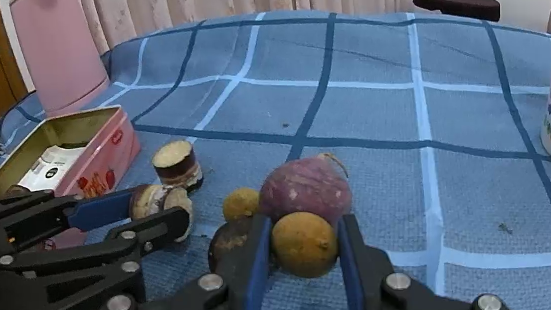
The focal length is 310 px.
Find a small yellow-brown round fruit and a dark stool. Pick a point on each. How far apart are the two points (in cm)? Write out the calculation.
Small yellow-brown round fruit: at (305, 244), depth ≈ 10.7 cm
Dark stool: at (456, 3), depth ≈ 155.6 cm
Offset across the image ≈ 132.4 cm
Depth offset = 155.6 − 10.7 = 144.9 cm
Straight-line distance = √(offset across the image² + depth offset²) = √(132.4² + 144.9²) = 196.3 cm
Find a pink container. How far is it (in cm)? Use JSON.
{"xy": [58, 46], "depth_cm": 33.9}
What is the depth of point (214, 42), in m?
0.405
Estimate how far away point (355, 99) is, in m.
0.299
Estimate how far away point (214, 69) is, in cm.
38.3
